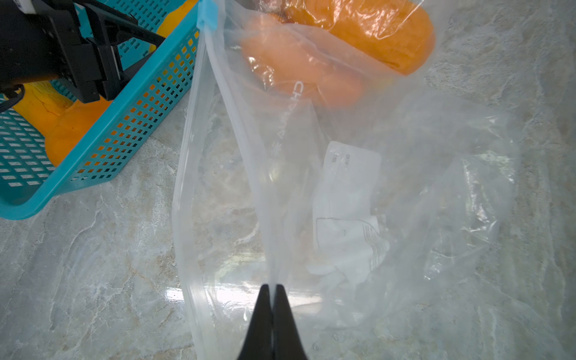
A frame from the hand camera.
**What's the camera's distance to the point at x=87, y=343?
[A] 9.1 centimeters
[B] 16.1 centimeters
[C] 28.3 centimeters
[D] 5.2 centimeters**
[C] 28.3 centimeters

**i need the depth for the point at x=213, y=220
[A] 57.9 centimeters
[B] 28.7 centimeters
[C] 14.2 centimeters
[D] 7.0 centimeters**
[B] 28.7 centimeters

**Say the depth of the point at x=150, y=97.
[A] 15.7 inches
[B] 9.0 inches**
[B] 9.0 inches

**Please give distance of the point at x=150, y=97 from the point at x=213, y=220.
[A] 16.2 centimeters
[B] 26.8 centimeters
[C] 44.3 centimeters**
[A] 16.2 centimeters

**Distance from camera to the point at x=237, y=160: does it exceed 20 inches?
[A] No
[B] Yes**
[A] No

